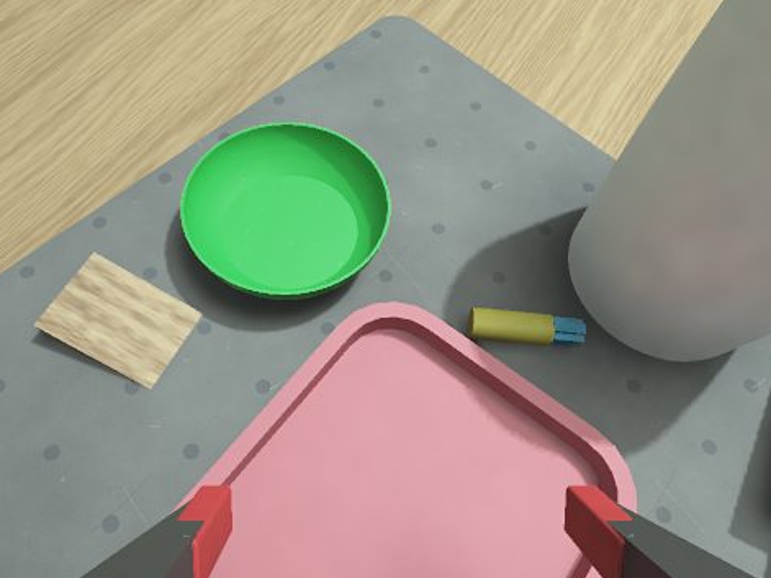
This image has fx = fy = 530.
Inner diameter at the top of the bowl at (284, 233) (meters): 0.094 m
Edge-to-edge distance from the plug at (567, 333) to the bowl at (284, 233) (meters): 0.052 m
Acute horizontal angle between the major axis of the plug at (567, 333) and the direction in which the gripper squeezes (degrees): 5°
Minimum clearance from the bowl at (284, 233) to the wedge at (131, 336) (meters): 0.021 m
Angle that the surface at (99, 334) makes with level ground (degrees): 12°
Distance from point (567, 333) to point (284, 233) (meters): 0.145 m
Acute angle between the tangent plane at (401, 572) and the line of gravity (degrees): 90°
